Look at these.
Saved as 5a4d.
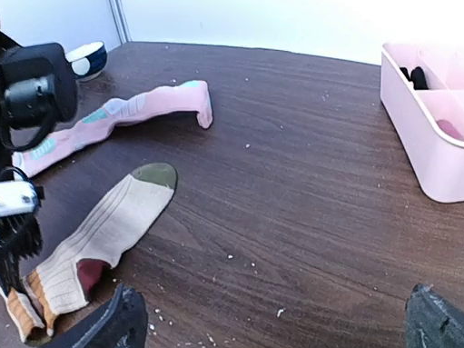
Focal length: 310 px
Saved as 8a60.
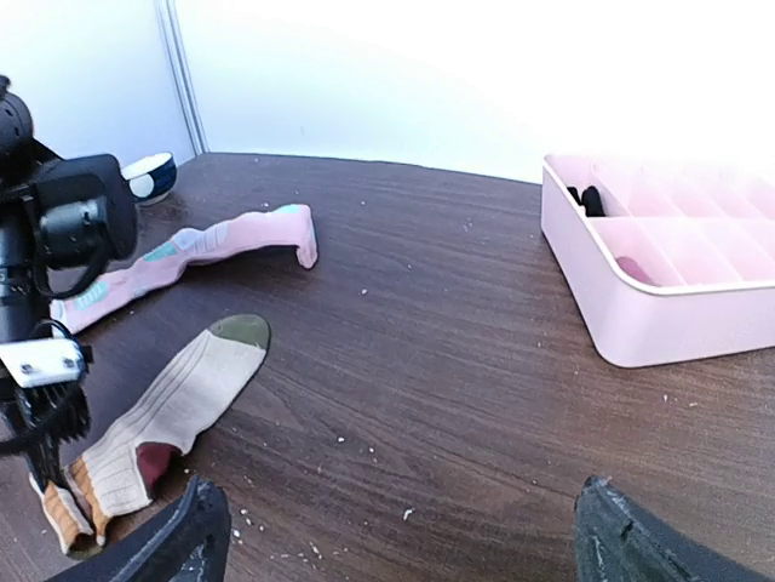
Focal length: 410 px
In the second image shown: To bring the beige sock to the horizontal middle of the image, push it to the right.
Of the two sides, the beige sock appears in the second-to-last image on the left.
